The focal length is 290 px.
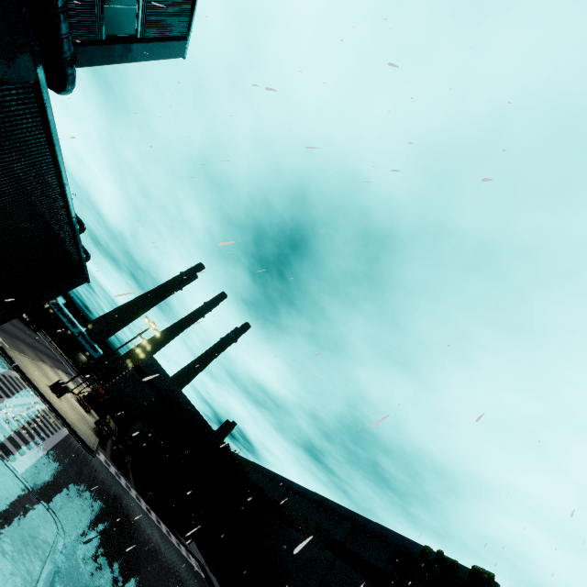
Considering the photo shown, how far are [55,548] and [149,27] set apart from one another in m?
19.4

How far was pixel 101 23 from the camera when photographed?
452 inches

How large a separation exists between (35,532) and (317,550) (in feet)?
78.2

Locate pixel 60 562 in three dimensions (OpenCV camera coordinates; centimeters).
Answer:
(-677, 784, 855)

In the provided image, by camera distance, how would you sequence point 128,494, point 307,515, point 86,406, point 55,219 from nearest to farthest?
point 55,219
point 128,494
point 307,515
point 86,406

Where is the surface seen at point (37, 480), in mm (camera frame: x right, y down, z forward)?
(-9935, 7234, 11375)

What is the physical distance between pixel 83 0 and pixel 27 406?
20.3 meters

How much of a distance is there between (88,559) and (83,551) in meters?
0.32

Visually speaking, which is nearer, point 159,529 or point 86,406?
point 159,529

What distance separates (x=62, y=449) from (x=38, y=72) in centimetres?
2091

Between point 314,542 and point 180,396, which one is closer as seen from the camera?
point 314,542

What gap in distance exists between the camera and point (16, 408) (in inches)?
612

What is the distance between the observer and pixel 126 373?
47250 millimetres

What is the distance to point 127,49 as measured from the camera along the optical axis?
12852mm

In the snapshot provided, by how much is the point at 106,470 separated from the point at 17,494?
58.9 ft

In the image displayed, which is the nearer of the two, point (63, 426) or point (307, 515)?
point (63, 426)

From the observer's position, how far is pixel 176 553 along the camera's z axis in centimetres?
2320

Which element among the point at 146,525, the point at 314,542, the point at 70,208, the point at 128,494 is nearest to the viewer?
the point at 70,208

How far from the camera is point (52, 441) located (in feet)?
54.8

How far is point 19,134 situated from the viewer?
4.30 meters

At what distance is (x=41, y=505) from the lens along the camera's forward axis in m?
9.48

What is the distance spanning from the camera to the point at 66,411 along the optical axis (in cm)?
2511

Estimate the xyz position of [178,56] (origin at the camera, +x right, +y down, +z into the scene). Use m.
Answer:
(-5.81, -11.97, 14.81)
